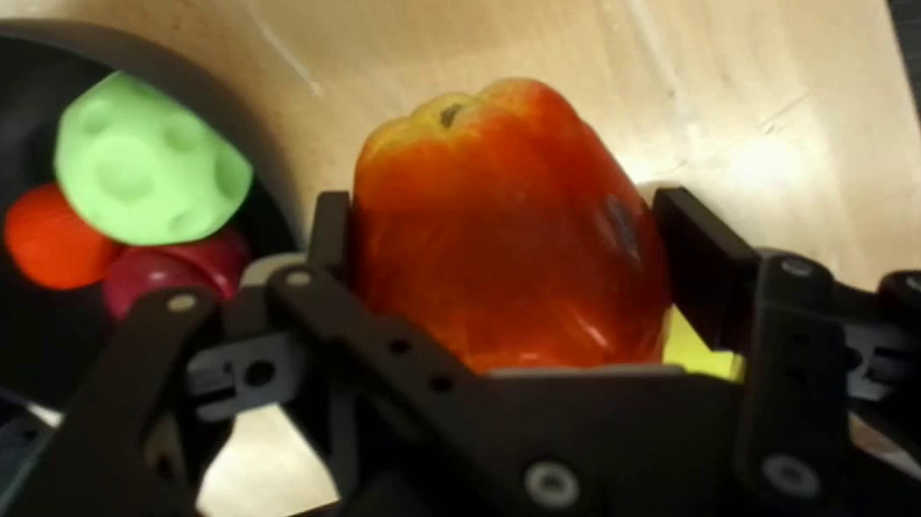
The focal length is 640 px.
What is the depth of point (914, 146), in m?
0.236
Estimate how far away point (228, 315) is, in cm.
11.1
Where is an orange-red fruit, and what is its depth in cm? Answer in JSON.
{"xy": [54, 237], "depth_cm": 24.9}
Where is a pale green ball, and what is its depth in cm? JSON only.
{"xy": [144, 166], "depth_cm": 20.7}
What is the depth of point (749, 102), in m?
0.240
